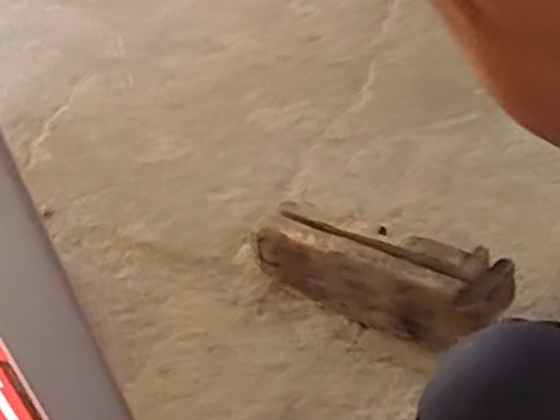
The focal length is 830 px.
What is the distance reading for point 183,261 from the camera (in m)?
1.198

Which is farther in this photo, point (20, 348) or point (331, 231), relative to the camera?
point (331, 231)

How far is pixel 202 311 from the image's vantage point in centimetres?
111.4

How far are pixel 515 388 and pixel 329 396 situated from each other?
52.4cm

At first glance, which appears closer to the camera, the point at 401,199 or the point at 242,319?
the point at 242,319

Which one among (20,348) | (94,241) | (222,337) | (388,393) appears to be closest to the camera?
(20,348)

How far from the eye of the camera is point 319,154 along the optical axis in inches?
55.83

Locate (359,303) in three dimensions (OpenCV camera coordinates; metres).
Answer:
(0.100, 0.118, 1.041)

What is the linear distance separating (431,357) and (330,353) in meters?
0.122

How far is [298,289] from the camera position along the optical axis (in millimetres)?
1094

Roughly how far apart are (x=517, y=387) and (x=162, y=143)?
41.88 inches

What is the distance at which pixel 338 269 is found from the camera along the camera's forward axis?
1015 mm

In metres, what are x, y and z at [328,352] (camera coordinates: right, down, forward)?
(0.059, 0.176, 1.010)

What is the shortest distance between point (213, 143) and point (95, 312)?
0.425 metres

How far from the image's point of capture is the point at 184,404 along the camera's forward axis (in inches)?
37.42

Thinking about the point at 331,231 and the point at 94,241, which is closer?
the point at 331,231

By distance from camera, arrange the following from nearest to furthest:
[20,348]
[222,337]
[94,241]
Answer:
[20,348] < [222,337] < [94,241]

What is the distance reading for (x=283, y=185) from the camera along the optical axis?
1.305 m

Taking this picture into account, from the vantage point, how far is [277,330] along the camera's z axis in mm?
1054

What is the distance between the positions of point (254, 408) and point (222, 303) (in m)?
0.207

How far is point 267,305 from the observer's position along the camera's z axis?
1110mm

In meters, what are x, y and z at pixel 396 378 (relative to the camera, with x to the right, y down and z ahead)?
(0.138, 0.200, 0.974)

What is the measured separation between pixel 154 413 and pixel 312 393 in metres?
0.185
